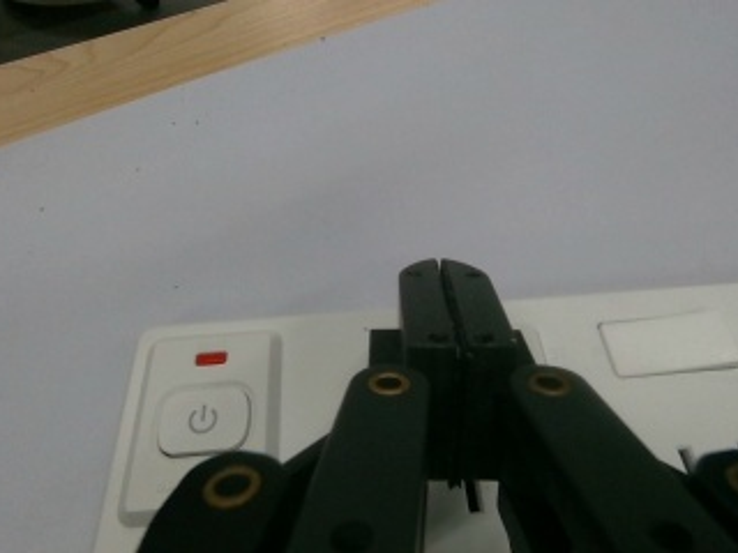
**5 centimeters: is the surface at (213,355) farther than that from the camera?
Options: Yes | No**
Yes

**Is the surface at (162,353) farther from the camera than the surface at (402,388), or is it the other way around?
Options: the surface at (402,388) | the surface at (162,353)**
the surface at (162,353)

**Depth estimate for the surface at (446,187), please.
Options: 8 centimeters | 17 centimeters | 12 centimeters**
17 centimeters

**Give the 3D distance separating the surface at (446,187) and the surface at (314,245).
Options: 5 centimeters | 2 centimeters**
5 centimeters

**Say how far the surface at (704,259) is from the surface at (213,355).
Options: 4 centimeters | 8 centimeters | 28 centimeters | 15 centimeters**
15 centimeters

**How far is the surface at (162,353) to the surface at (337,286)?
Options: 9 centimeters | 6 centimeters**
6 centimeters

**What's the z-distance of the surface at (337,286) from the camera?
Options: 15 centimeters | 10 centimeters**
15 centimeters

